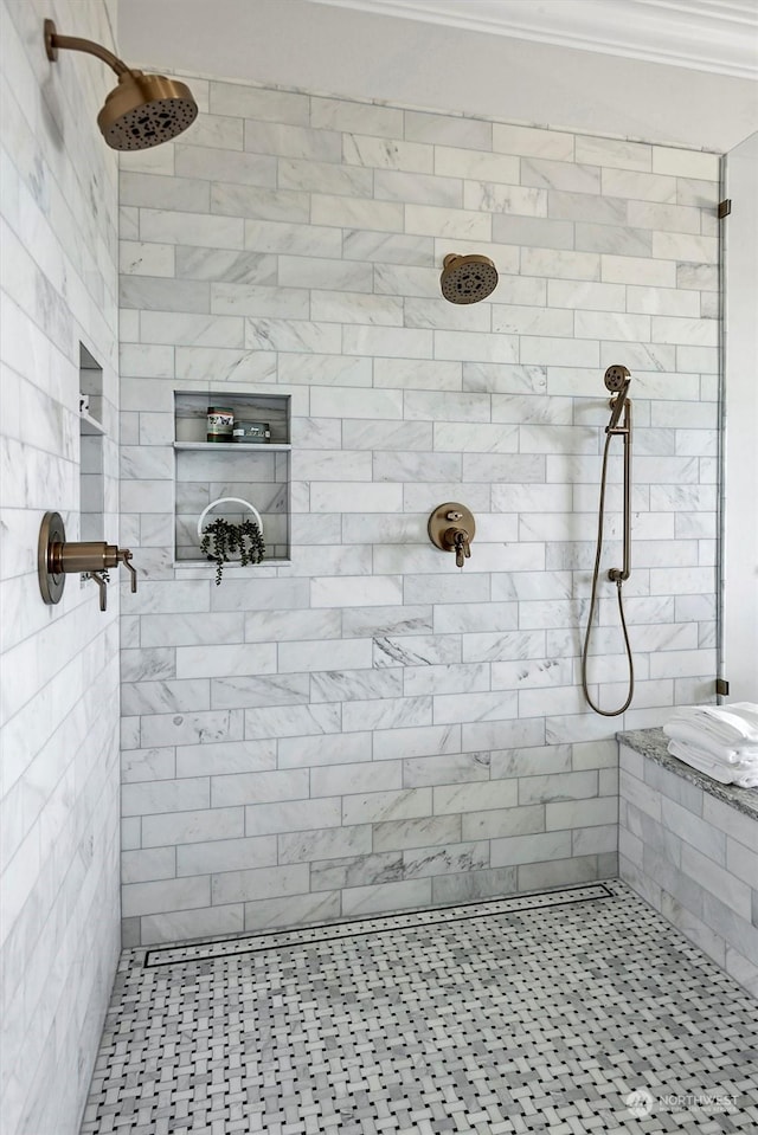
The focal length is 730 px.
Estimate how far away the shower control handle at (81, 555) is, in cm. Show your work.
Endpoints: (53, 511), (53, 606)
True size: about 18.3 cm
Size in the image = 606 - 511 = 95 px
Distance = focal length * true size / size in the image = 730 * 18.3 / 95 = 140.6 cm
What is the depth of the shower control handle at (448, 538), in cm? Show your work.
Endpoints: (457, 503), (458, 567)
True size: about 22.8 cm
Size in the image = sqrt((458 - 457)^2 + (567 - 503)^2) = 64 px
Distance = focal length * true size / size in the image = 730 * 22.8 / 64 = 260.1 cm
